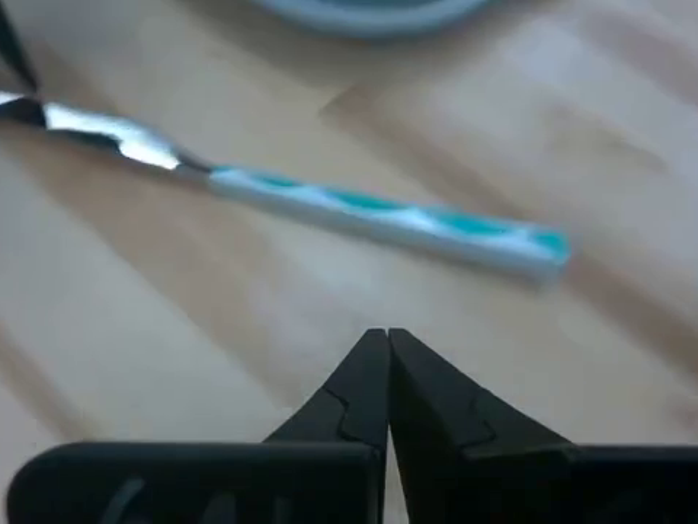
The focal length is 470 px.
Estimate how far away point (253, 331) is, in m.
0.141
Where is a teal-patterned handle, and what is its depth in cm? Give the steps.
Position in the image: (508, 245)
Edges: (212, 175), (567, 258)
Size in the image = sqrt((567 - 212)^2 + (258 - 175)^2) = 365 px
Physical size: about 12.4 cm
Depth = focal length * physical size / size in the image = 470 * 12.4 / 365 = 16.0 cm
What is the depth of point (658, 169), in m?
0.187
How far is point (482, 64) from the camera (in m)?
0.203
